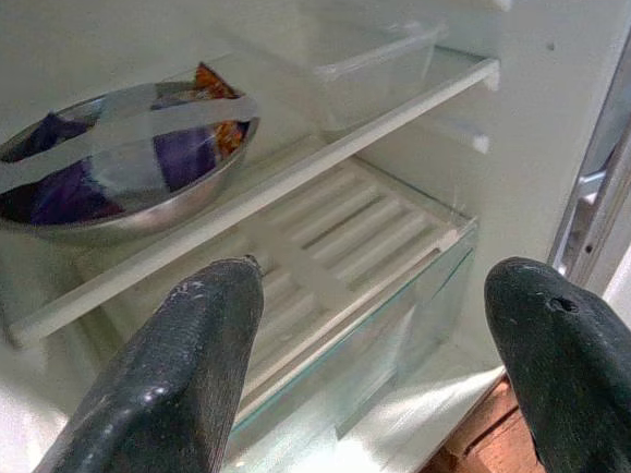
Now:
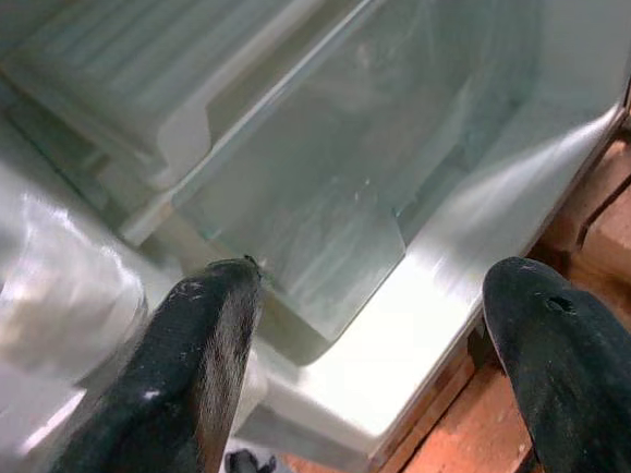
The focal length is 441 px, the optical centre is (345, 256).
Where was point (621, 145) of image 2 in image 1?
[505, 386]
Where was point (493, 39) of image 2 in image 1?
[430, 314]
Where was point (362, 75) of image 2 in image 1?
[339, 352]
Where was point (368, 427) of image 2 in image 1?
out of view
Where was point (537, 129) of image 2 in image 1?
[450, 368]
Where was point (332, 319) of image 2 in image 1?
out of view
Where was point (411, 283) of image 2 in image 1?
[337, 472]
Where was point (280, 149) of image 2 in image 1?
[277, 400]
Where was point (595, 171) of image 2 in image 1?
[484, 404]
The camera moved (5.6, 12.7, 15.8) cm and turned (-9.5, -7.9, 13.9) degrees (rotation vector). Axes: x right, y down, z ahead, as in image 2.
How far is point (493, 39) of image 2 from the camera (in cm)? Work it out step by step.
Match in image 1: (430, 314)
Lens distortion: small
Without the rotation = (430, 314) rotated by (9.5, 7.9, -13.9) degrees = (497, 212)
Disparity in y = 212 - 39 = 173 px
Pixels from centre = 212 - 256 = -44 px
Depth = (focal length * move down - pixels from centre * move ahead) / disparity = (441 * 12.7 - (-44) * 15.8) / 173 = (5600.7 - (-695.2)) / 173 = 6295.9 / 173 = 36.4 cm
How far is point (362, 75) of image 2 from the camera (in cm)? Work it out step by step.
Match in image 1: (339, 352)
Lens distortion: small
Without the rotation = (339, 352) rotated by (9.5, 7.9, -13.9) degrees = (413, 270)
Disparity in y = 270 - 75 = 195 px
Pixels from centre = 270 - 256 = 14 px
Depth = (focal length * move down - pixels from centre * move ahead) / disparity = (441 * 12.7 - 14 * 15.8) / 195 = (5600.7 - 221.2) / 195 = 5379.5 / 195 = 27.6 cm
